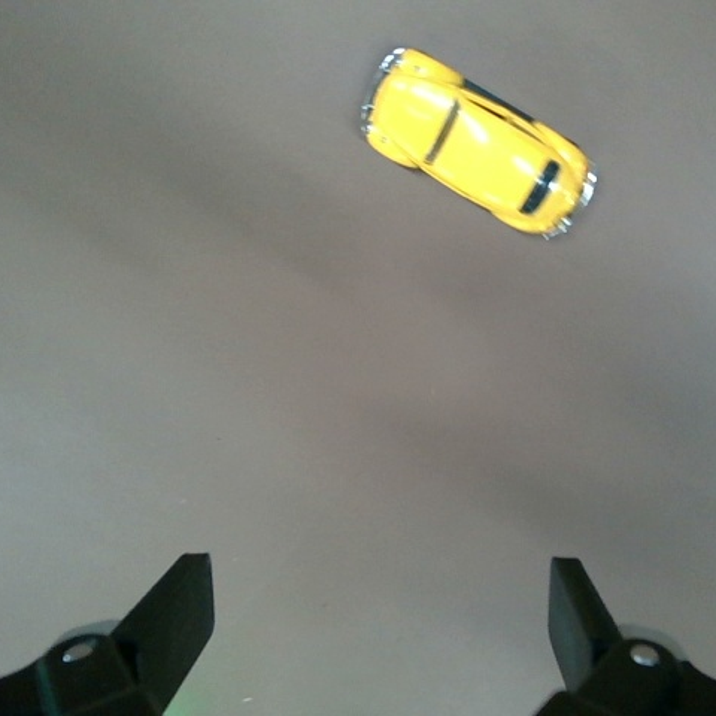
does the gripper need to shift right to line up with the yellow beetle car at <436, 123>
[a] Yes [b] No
[a]
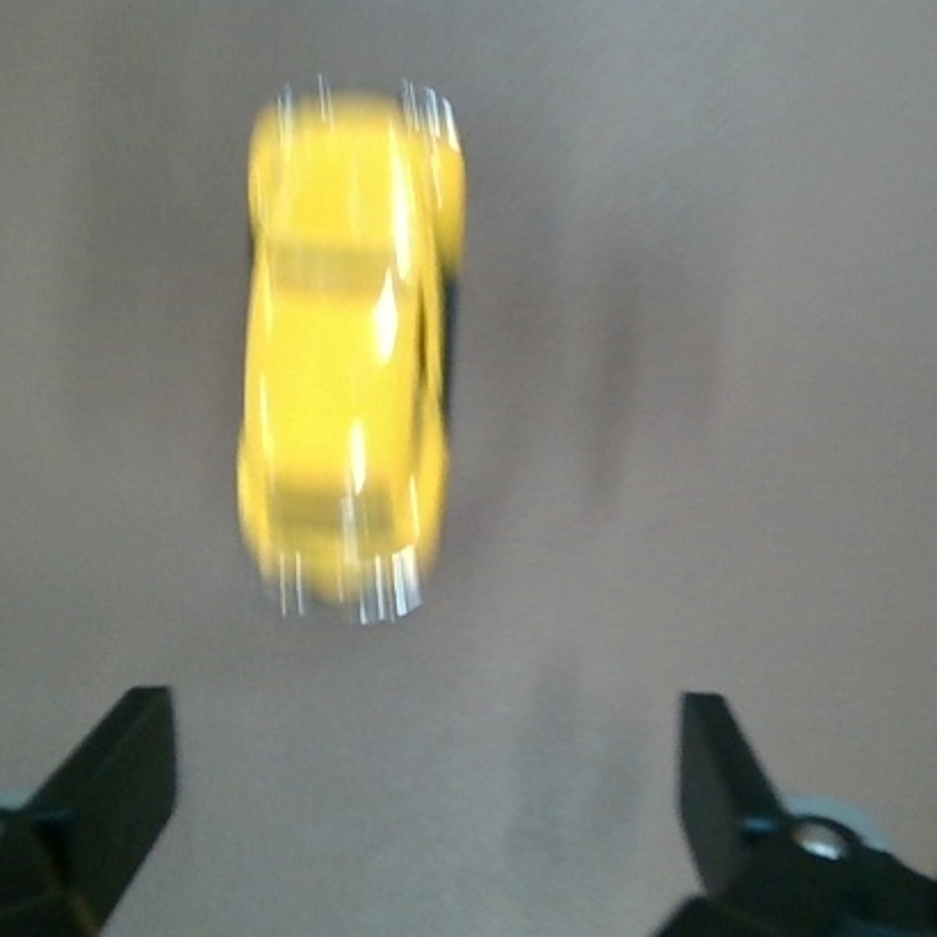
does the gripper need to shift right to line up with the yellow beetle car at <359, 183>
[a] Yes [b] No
[b]
